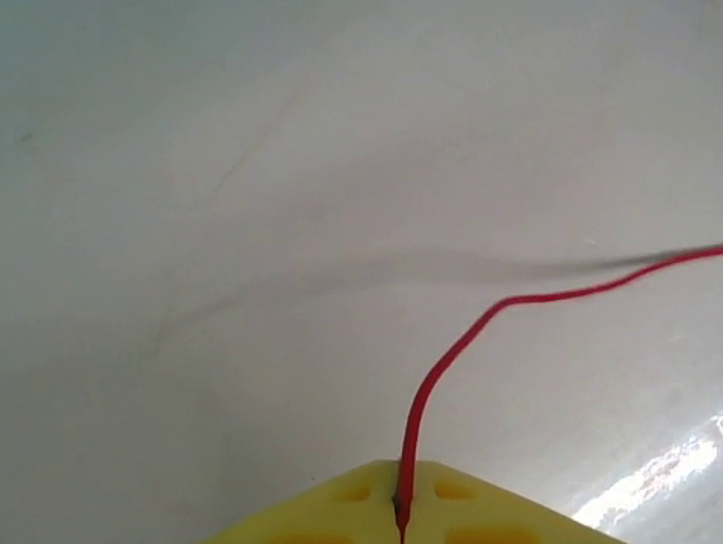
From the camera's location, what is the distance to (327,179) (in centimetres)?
14.3

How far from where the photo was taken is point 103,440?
136 millimetres

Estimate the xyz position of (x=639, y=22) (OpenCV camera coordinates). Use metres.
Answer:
(0.071, -0.064, 0.150)

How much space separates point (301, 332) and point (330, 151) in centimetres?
4.3

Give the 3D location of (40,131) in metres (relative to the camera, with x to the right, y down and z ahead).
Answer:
(-0.073, -0.032, 0.141)

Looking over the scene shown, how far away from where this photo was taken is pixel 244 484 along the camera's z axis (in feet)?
0.447

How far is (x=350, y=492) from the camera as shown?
0.267 ft

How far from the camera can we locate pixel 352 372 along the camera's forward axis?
139mm

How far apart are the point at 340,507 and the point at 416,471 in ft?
0.048

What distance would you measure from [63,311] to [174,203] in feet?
0.112

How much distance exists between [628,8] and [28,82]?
14.7 centimetres

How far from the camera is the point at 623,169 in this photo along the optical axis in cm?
14.6

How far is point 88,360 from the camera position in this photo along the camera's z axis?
137mm

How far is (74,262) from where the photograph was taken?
139mm

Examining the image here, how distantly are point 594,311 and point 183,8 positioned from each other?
122 millimetres

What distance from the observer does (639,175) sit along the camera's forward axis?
0.479 ft

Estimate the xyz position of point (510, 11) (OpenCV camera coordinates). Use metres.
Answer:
(0.037, -0.065, 0.149)

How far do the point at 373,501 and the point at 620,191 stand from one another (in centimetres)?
10.4
